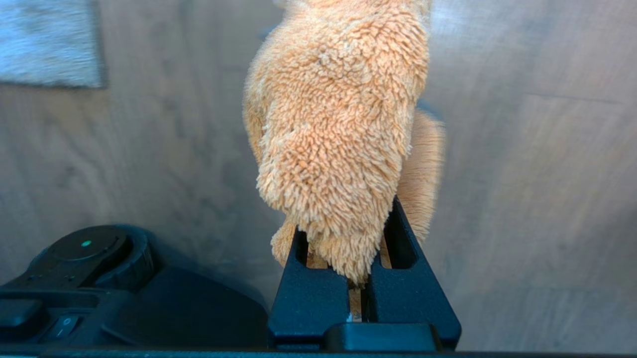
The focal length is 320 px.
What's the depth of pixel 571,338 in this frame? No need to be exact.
Looks like 61 cm.

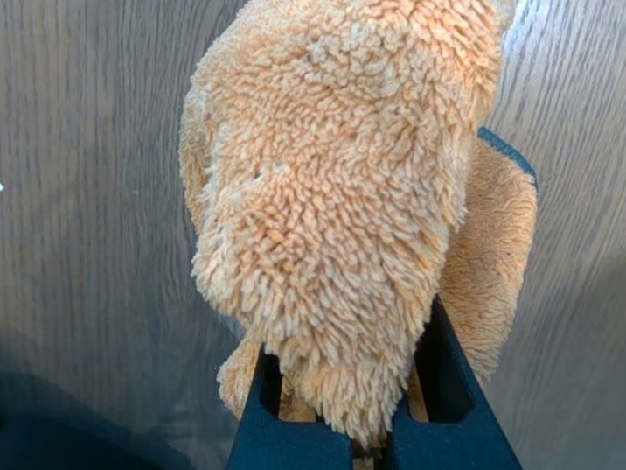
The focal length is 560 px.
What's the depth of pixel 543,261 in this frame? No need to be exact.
Looks like 46 cm.

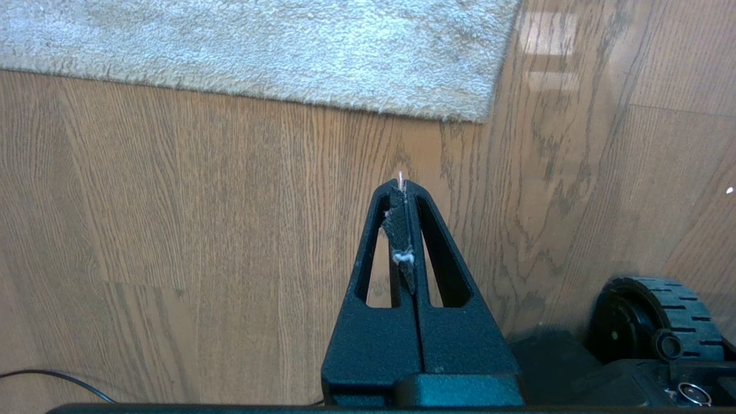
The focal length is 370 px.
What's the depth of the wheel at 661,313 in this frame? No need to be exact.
Looks like 41 cm.

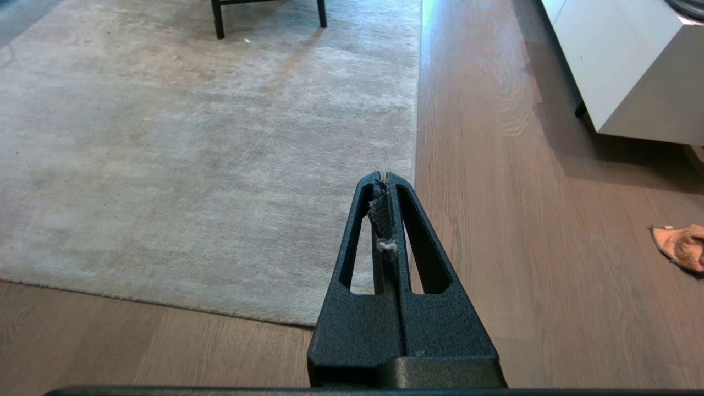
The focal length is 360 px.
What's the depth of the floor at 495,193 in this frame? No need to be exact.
Looks like 96 cm.

